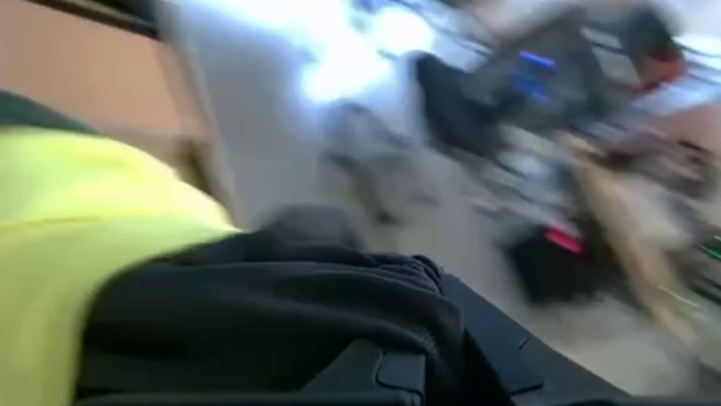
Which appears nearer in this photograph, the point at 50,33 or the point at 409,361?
the point at 409,361

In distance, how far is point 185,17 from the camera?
216.0cm

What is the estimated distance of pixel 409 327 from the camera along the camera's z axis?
0.076 metres

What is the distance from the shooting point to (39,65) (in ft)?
1.741

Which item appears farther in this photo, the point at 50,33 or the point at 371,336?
the point at 50,33

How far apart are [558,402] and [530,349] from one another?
0.017 meters

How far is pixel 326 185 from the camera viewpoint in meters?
2.260

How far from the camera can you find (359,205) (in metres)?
2.361

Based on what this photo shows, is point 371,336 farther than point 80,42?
No

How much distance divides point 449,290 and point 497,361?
2.9 centimetres

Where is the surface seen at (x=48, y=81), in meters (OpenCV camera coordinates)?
(-0.328, -0.127, 0.527)

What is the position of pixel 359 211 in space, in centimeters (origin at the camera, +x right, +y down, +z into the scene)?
(-0.1, 4.1, 234.1)

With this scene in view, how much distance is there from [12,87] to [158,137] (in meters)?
0.145

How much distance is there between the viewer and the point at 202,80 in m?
2.032

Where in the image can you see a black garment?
(269, 310)

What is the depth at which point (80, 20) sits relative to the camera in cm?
60.9

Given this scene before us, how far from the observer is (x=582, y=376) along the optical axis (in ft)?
0.197

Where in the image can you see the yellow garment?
(12,259)

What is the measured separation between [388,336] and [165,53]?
711 mm
